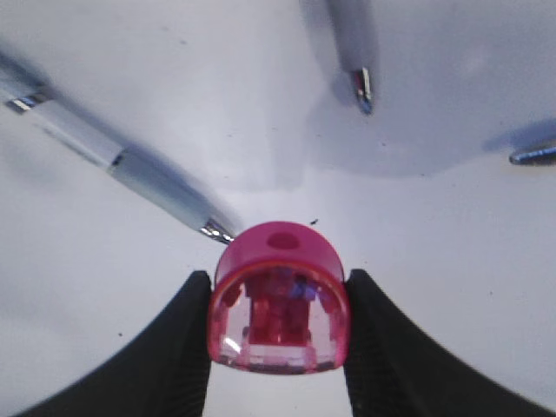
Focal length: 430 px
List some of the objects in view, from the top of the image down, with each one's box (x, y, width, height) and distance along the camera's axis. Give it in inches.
silver pen: [328, 0, 46, 115], 5.0 in
silver pen: [0, 55, 235, 189], 5.8 in

